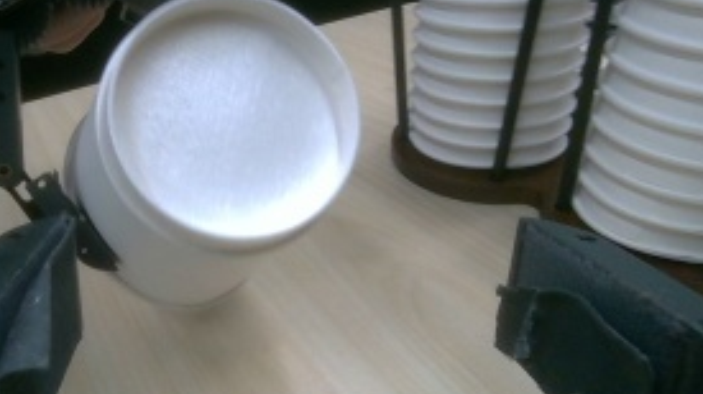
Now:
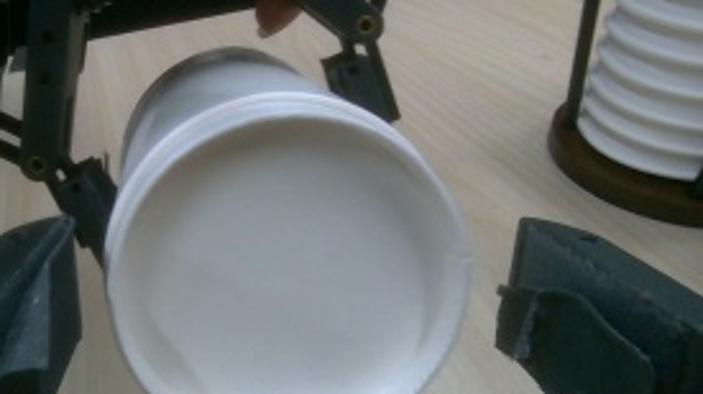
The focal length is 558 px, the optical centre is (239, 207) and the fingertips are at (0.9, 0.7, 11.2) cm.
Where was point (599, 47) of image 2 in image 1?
[412, 75]
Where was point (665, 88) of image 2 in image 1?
[459, 99]
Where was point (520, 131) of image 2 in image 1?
[370, 149]
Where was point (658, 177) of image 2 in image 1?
[468, 169]
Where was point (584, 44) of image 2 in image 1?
[400, 78]
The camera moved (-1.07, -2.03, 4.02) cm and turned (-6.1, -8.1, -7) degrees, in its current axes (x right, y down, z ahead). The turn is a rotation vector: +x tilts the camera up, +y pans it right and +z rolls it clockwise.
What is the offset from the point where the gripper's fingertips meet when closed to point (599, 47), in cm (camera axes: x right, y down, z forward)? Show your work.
Same point in image 1: (412, 75)
Lens distortion: small
With the camera's turn undone = (412, 75) rotated by (6.1, 8.1, 7) degrees = (530, 30)
Shift in x = 530 - 599 = -69 px
Pixels from centre = 530 - 239 = 291 px
Depth = (focal length · move right - pixels from centre · move ahead) / shift = (558 · (-1.07) - 291 · 4.02) / (-69) = (-597.06 - 1169.82) / (-69) = -1766.88 / (-69) = 25.6 cm
Right of the camera ≈ 16.7 cm
Down from the camera ≈ -7.5 cm
Offset = (right, down, depth) - fingertips = (16.7, -7.5, 25.6) - (0.9, 0.7, 11.2) = (15.8, -8.2, 14.4) cm
Is that point where the fingertips would close? no
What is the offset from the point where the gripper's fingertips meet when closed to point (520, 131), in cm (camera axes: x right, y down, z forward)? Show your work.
Same point in image 1: (370, 149)
Lens distortion: small
With the camera's turn undone = (370, 149) rotated by (6.1, 8.1, 7) degrees = (470, 107)
Shift in x = 470 - 520 = -50 px
Pixels from centre = 470 - 239 = 231 px
Depth = (focal length · move right - pixels from centre · move ahead) / shift = (558 · (-1.07) - 231 · 4.02) / (-50) = (-597.06 - 928.62) / (-50) = -1525.68 / (-50) = 30.5 cm
Right of the camera = (x - centre x) · depth / focal length = (520 - 239) · 30.5 / 558 = 15.4 cm
Down from the camera = (y - centre y) · depth / focal length = (131 - 207) · 30.5 / 558 = -4.2 cm
Offset = (right, down, depth) - fingertips = (15.4, -4.2, 30.5) - (0.9, 0.7, 11.2) = (14.5, -4.9, 19.3) cm
Is that point where the fingertips would close? no
